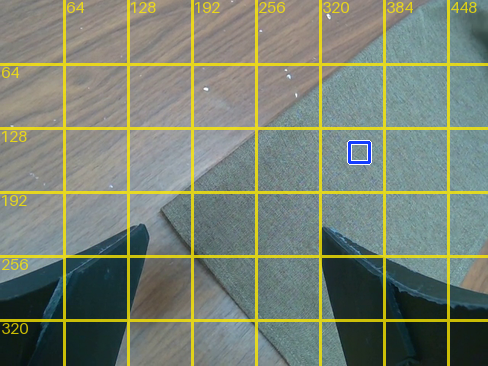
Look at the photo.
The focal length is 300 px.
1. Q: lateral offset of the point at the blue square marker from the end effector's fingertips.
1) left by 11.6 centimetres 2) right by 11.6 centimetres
2) right by 11.6 centimetres
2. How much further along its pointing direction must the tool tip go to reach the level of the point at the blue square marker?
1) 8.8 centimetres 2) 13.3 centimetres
2) 13.3 centimetres
